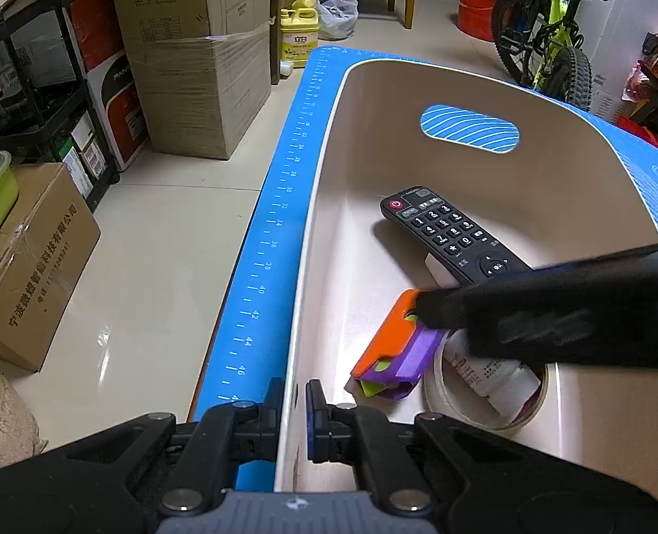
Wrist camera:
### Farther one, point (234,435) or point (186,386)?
point (186,386)

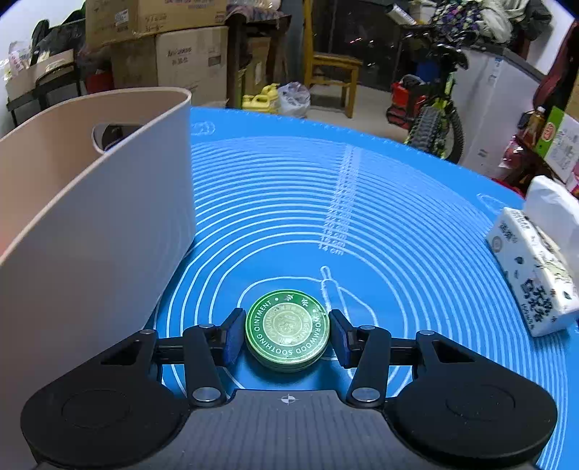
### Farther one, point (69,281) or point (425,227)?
point (425,227)

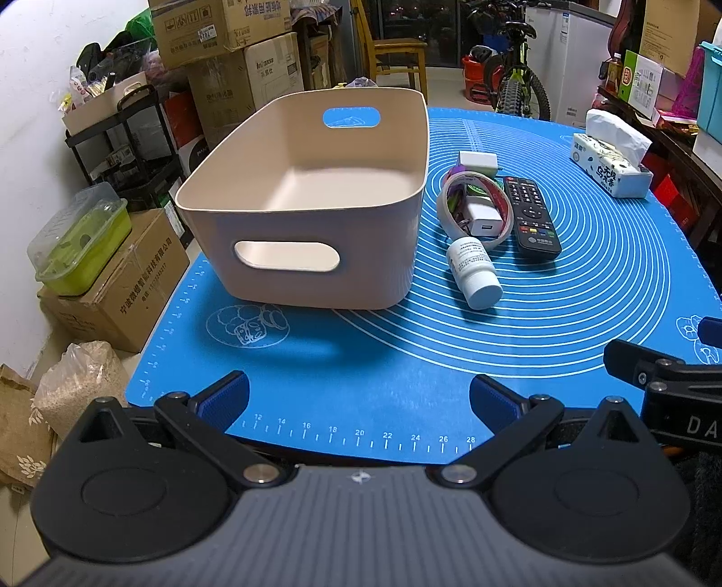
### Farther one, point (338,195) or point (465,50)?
point (465,50)

